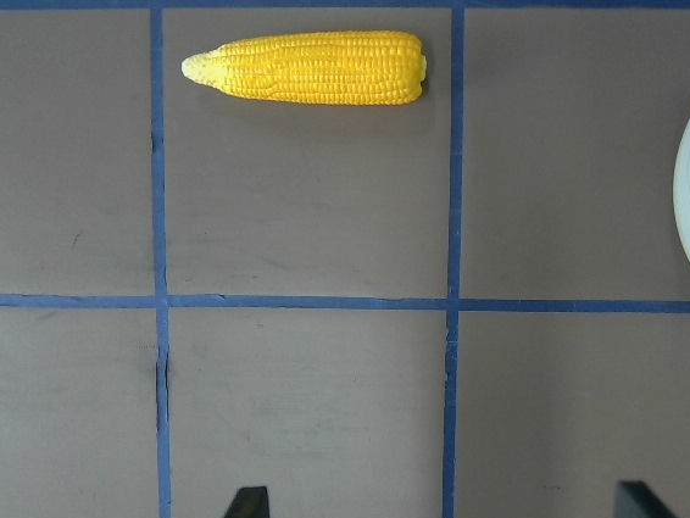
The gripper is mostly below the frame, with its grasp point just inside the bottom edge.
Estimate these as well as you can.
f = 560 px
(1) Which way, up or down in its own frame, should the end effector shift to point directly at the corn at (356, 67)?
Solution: Up.
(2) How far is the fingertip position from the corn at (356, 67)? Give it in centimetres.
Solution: Approx. 32.9 cm.
